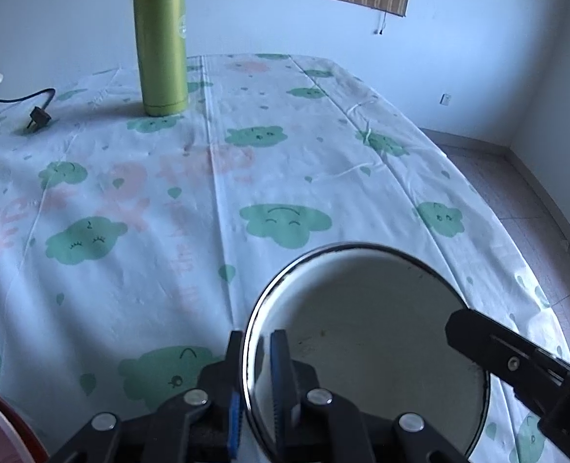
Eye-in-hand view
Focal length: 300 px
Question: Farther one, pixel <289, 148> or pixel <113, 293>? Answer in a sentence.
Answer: Between pixel <289, 148> and pixel <113, 293>, the greater distance from the camera belongs to pixel <289, 148>.

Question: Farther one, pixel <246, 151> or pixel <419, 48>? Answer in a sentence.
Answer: Between pixel <246, 151> and pixel <419, 48>, the greater distance from the camera belongs to pixel <419, 48>.

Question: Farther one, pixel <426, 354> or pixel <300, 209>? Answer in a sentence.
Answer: Between pixel <426, 354> and pixel <300, 209>, the greater distance from the camera belongs to pixel <300, 209>.

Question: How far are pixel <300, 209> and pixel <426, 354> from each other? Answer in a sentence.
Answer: A straight line from pixel <300, 209> to pixel <426, 354> would be 151 millimetres long.

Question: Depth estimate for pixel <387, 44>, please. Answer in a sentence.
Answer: The camera is separated from pixel <387, 44> by 1564 millimetres.

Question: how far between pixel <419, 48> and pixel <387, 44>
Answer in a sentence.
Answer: As the crow flies, pixel <419, 48> to pixel <387, 44> is 258 millimetres.

